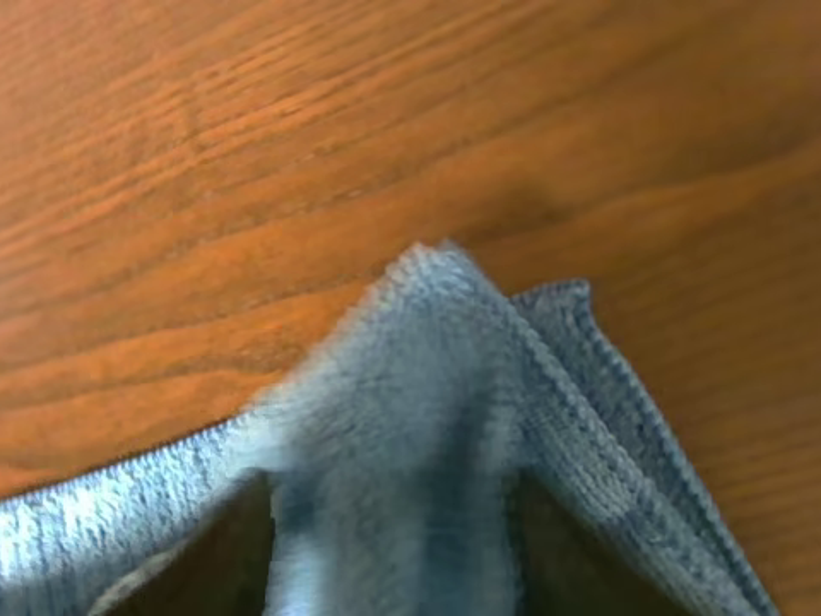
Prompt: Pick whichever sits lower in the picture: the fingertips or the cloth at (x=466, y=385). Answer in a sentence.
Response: In the picture, the fingertips appear lower than the cloth at (x=466, y=385).

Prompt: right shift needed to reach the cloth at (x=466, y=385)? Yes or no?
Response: Yes.

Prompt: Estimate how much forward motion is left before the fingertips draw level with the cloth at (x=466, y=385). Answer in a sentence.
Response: In the pointing direction, the distance still to close between the jaws and the cloth at (x=466, y=385) is 4.1 cm.

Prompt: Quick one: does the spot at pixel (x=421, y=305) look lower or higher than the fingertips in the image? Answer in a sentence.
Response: The spot at pixel (x=421, y=305) is higher in the image.

